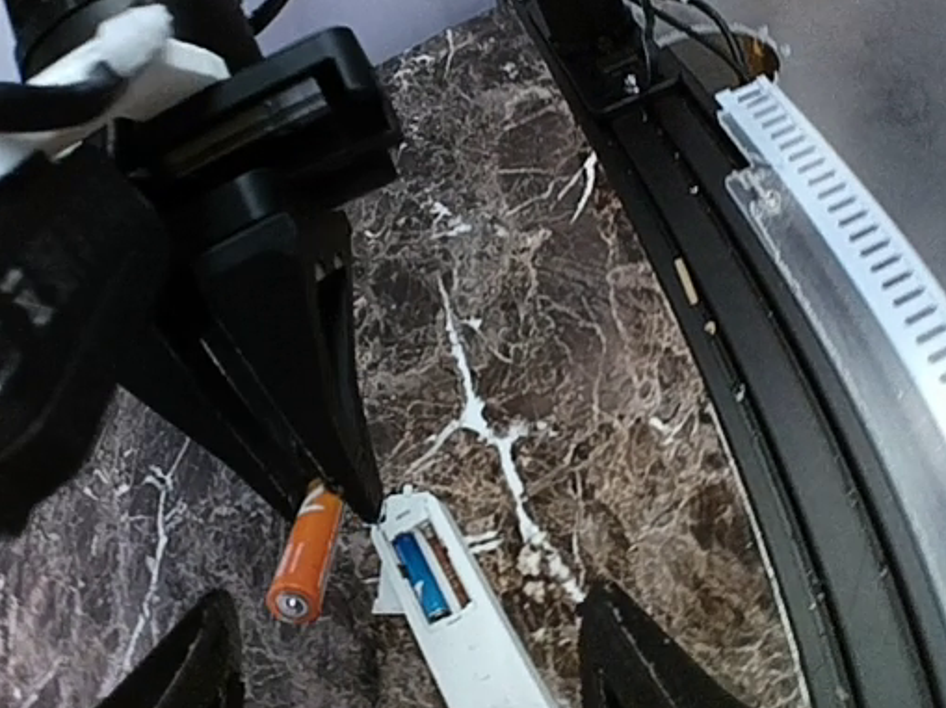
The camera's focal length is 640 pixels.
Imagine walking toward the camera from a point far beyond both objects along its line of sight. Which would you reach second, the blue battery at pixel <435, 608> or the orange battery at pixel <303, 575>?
The orange battery.

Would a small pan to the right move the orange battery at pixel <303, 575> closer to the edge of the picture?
Yes.

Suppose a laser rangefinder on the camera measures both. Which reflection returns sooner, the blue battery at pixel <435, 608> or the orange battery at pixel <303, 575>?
The orange battery.

